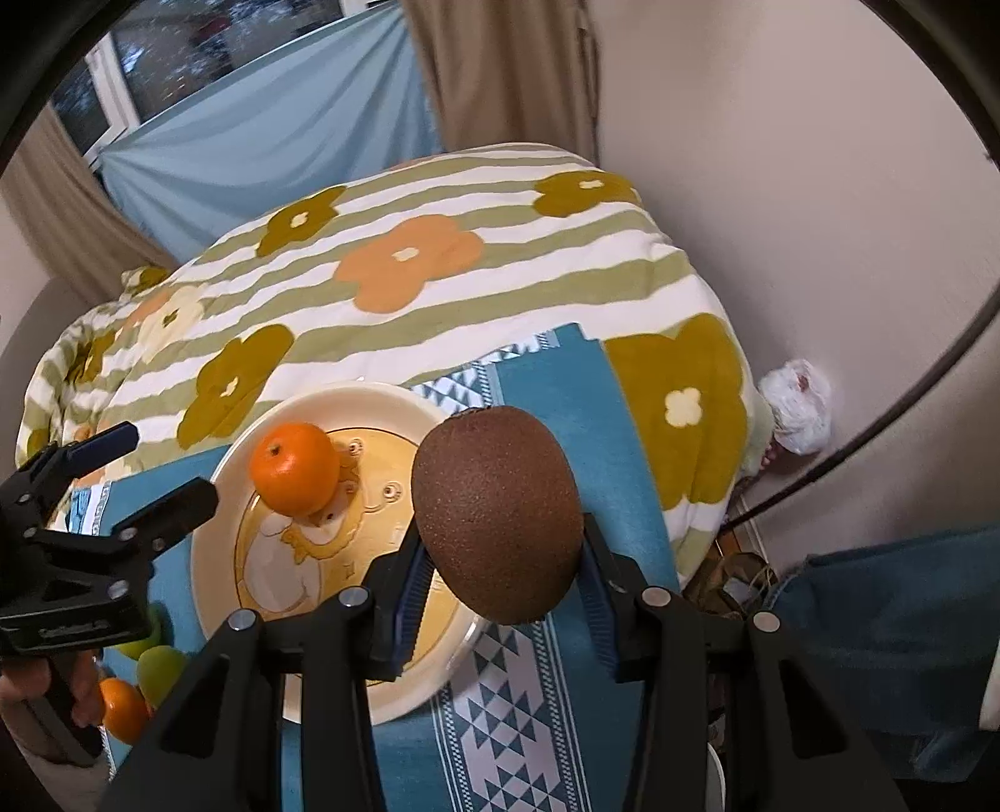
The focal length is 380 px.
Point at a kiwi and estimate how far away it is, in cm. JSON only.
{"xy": [498, 514], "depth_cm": 9.3}
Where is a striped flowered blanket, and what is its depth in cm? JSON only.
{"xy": [407, 272], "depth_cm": 63.3}
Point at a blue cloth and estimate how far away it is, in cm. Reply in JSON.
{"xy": [269, 145], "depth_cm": 88.6}
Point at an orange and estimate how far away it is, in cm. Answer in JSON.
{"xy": [297, 463], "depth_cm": 18.8}
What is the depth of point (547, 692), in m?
0.157
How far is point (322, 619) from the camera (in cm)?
6.5
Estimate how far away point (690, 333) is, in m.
0.450
